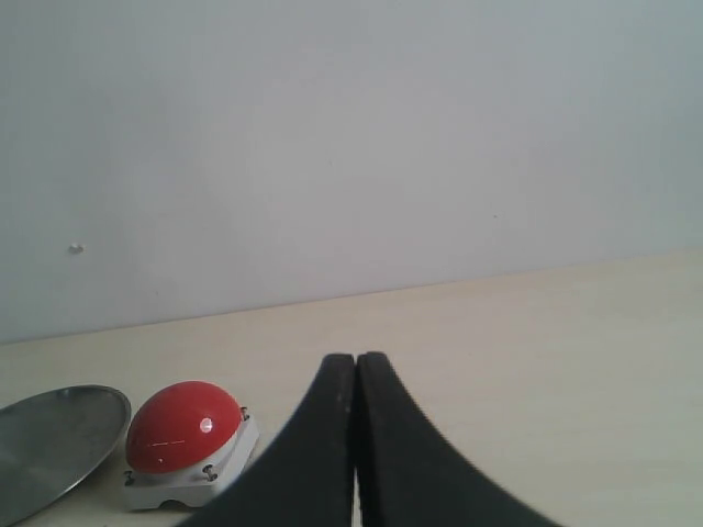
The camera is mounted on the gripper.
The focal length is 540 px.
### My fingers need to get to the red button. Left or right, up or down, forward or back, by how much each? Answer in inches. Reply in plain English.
To get to the red button: 4.8 inches to the left, 7.7 inches down and 9.4 inches forward.

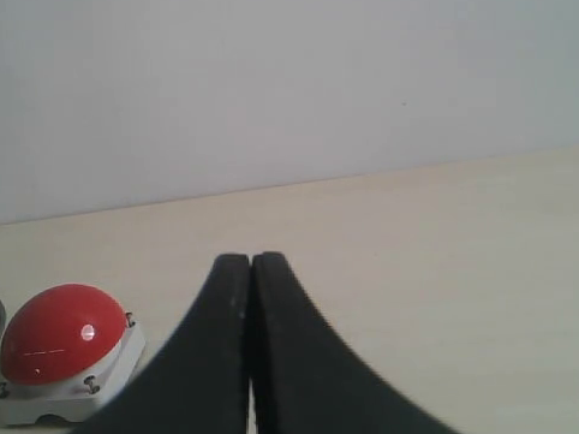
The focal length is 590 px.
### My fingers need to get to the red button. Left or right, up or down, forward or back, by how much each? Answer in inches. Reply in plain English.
To get to the red button: 4.6 inches to the left, 7.6 inches down and 9.5 inches forward.

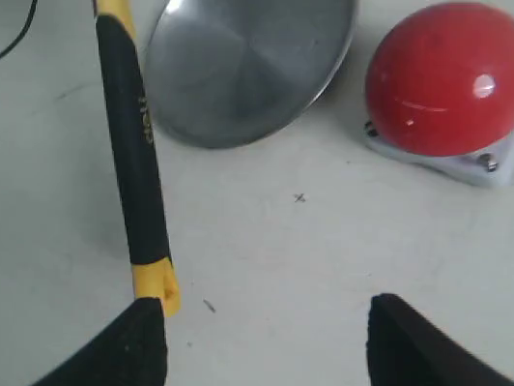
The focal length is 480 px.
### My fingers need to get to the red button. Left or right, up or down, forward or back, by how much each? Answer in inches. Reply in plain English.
To get to the red button: 3.7 inches to the right, 1.9 inches up and 5.5 inches forward.

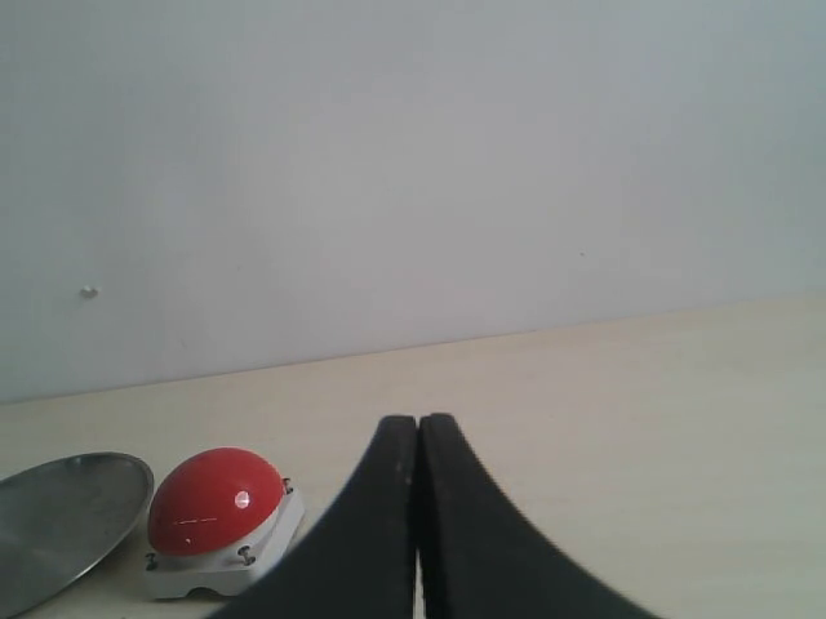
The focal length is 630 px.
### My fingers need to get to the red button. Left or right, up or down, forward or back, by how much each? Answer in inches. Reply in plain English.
To get to the red button: 4.8 inches to the left, 7.7 inches down and 9.4 inches forward.

